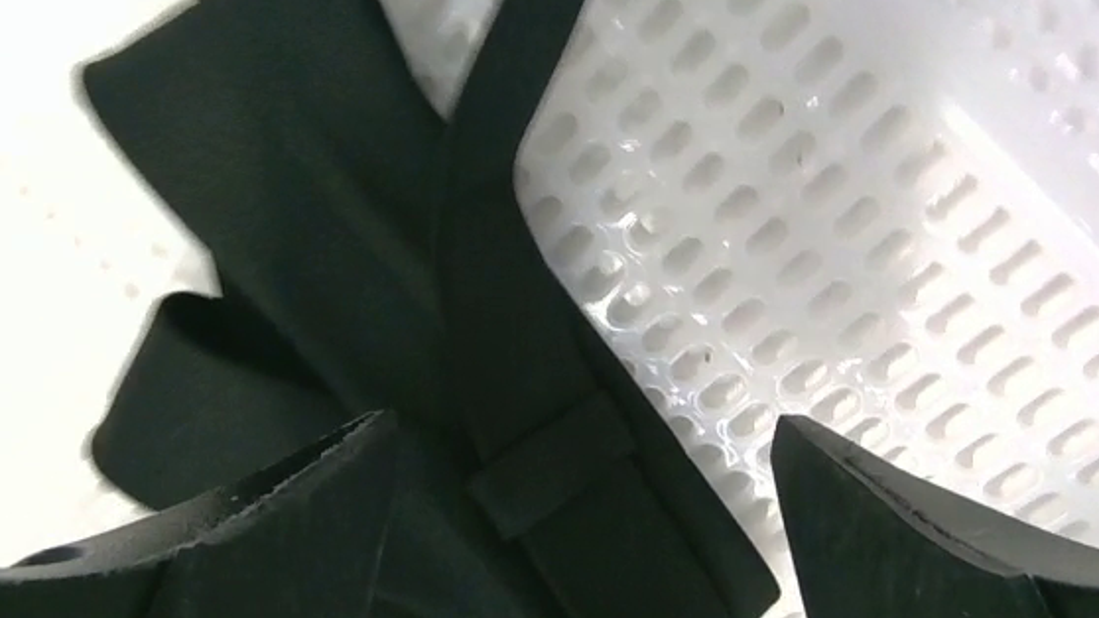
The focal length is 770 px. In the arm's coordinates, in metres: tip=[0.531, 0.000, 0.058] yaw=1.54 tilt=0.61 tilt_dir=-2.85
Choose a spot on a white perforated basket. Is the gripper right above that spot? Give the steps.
White perforated basket: pixel (897, 219)
Going straight down, the gripper lands at: (597, 361)
Offset right in the image ≈ 0.058 m
Offset up in the image ≈ 0.030 m
Image right, in the arm's axes = (cos(yaw), sin(yaw)) = (cos(1.54), sin(1.54)) = (0.031, 1.000)
Image up, in the arm's axes = (-sin(yaw), cos(yaw)) = (-1.000, 0.031)
Move = offset right × image right + offset up × image up = 0.058 × (0.031, 1.000) + 0.030 × (-1.000, 0.031) = (-0.028, 0.059) m
Target = tip + move = (0.531, 0.000) + (-0.028, 0.059) = (0.503, 0.059) m
Distance to move = √((-0.028)² + 0.059²) = 0.065 m
Lined up (within 0.02 m)? 0.065 ≥ 0.02, so no
